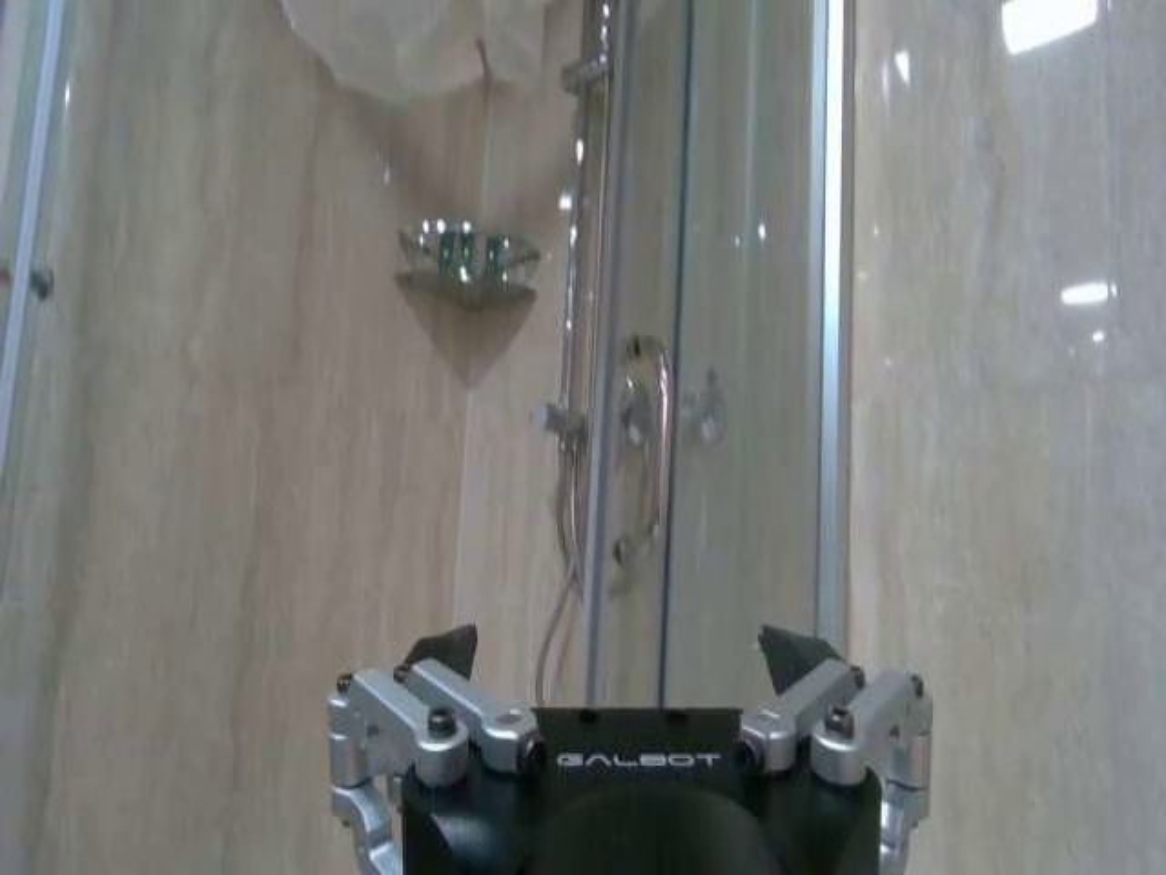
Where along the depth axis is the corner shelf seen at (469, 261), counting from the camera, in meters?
Approximately 1.306 meters.
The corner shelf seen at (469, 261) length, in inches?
Approximately 11.6 inches.
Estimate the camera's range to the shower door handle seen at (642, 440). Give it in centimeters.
Approximately 54.4 centimeters.
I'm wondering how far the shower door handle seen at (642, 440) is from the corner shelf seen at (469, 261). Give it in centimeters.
Approximately 87.7 centimeters.
